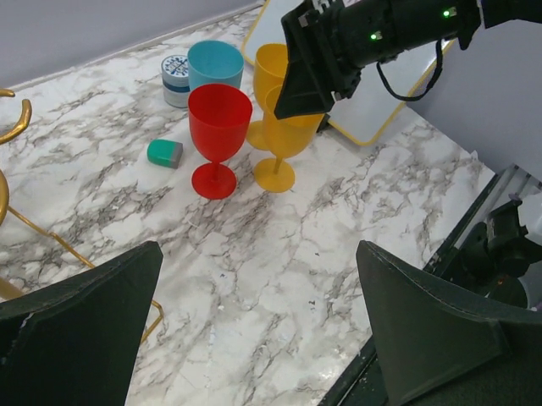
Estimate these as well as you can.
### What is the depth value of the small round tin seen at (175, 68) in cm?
The depth is 58.7 cm.

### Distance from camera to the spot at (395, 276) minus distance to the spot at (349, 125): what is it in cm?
Roughly -54.3 cm.

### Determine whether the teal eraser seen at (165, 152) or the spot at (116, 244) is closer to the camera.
That's the spot at (116, 244).

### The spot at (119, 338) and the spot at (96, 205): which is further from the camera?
The spot at (96, 205) lies farther out.

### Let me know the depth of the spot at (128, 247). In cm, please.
That's 47.9 cm.

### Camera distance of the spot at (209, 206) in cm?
Maybe 53.9 cm.

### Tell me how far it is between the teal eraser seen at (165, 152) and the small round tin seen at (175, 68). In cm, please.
I get 16.0 cm.

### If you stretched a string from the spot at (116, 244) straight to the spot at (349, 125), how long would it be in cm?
Just about 46.4 cm.

